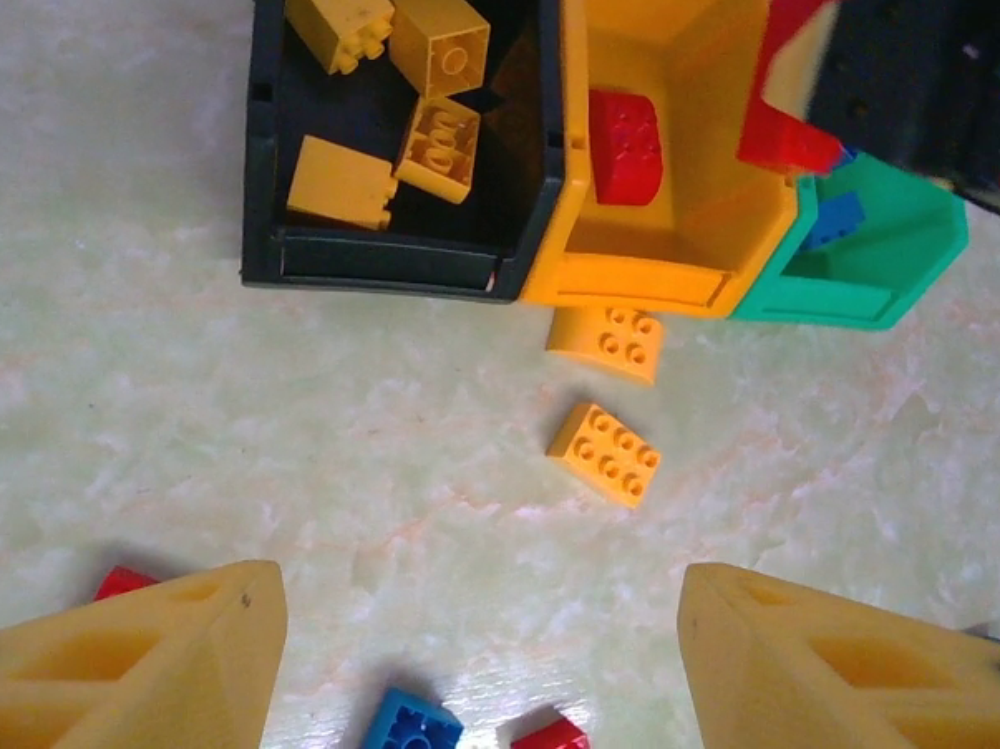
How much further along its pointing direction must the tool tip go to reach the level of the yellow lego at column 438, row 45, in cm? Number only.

25.2

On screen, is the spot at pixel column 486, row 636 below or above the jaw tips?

below

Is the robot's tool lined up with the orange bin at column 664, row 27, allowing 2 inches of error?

no

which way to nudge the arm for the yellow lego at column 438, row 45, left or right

left

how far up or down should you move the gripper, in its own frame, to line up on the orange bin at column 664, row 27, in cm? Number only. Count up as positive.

5.4

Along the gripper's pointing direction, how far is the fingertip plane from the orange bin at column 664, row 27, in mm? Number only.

343

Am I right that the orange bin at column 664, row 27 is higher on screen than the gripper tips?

yes

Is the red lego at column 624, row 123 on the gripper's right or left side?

right

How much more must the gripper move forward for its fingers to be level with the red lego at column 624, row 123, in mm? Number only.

289

